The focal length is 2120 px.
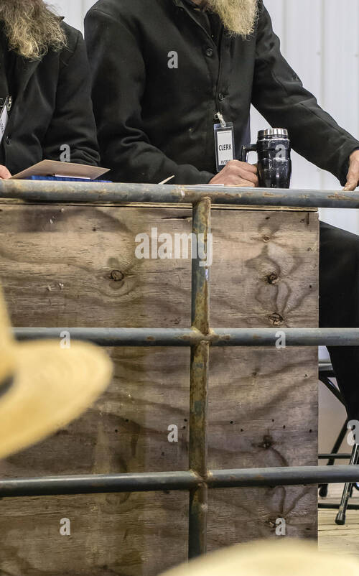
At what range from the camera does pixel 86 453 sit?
13.5ft

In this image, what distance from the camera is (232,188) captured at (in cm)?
391

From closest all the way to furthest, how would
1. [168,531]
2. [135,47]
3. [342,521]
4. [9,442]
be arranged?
[9,442]
[168,531]
[135,47]
[342,521]

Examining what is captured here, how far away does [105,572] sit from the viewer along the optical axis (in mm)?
4130

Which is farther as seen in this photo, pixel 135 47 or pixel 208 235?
pixel 135 47

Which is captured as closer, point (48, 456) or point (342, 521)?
point (48, 456)

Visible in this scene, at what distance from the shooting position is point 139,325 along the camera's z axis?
420 centimetres

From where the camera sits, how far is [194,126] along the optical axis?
19.3ft

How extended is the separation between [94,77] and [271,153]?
1193 millimetres

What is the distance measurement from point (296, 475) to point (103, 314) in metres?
0.54

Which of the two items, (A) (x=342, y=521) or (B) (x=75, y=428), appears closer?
(B) (x=75, y=428)

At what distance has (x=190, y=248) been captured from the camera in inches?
163

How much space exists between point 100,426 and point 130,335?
523mm

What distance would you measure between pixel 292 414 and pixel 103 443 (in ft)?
1.55

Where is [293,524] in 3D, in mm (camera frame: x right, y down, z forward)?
(237, 492, 4409)

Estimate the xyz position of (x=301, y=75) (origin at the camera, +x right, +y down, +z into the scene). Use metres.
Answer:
(0.58, -1.00, 9.99)

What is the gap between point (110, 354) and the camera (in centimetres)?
416

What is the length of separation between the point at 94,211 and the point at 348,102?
240 inches

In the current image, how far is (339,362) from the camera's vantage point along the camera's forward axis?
5.05 meters

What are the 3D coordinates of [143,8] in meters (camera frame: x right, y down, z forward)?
(-0.10, -0.77, 5.86)

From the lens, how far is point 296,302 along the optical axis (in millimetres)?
4423

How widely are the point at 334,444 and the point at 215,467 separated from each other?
5050mm

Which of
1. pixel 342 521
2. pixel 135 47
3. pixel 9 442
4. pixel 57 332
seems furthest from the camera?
pixel 342 521
